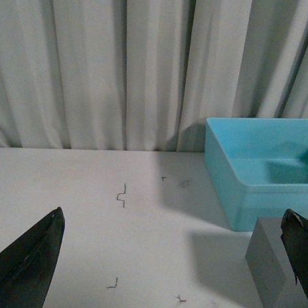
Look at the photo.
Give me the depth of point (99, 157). 62.0 centimeters
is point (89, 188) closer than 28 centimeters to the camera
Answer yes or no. No
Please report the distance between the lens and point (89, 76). 54.1 centimeters
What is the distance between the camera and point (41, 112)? 57.9 centimeters
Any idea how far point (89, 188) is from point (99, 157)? 11.4 centimeters
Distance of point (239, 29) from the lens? 49.4 centimeters
